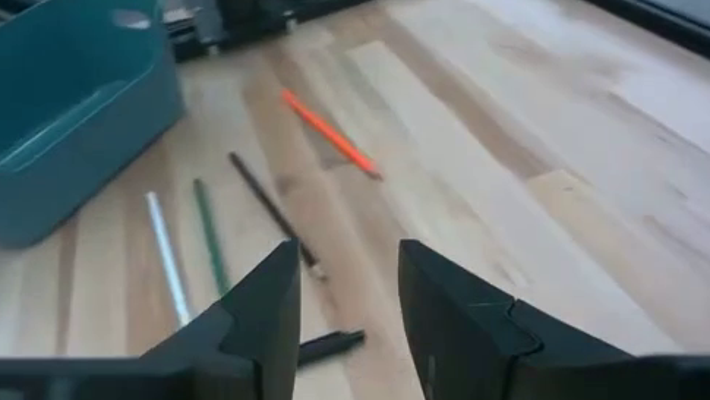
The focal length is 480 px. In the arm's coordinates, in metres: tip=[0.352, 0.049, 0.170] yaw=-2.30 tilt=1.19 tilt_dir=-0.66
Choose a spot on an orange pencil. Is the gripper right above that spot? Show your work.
Orange pencil: at (330, 135)
Spot straight below the gripper: below the image
Gap right in the image ≈ -0.019 m
Gap up in the image ≈ 0.283 m
Image right, in the arm's axes = (cos(yaw), sin(yaw)) = (cos(-2.30), sin(-2.30)) = (-0.666, -0.746)
Image up, in the arm's axes = (-sin(yaw), cos(yaw)) = (0.746, -0.666)
Move = gap right × image right + gap up × image up = -0.019 × (-0.666, -0.746) + 0.283 × (0.746, -0.666) = (0.224, -0.174) m
New position = tip + move = (0.352, 0.049) + (0.224, -0.174) = (0.576, -0.125) m
Length of the move = √(0.224² + (-0.174)²) = 0.284 m
Lined up (within 0.02 m)? 0.284 ≥ 0.02, so no
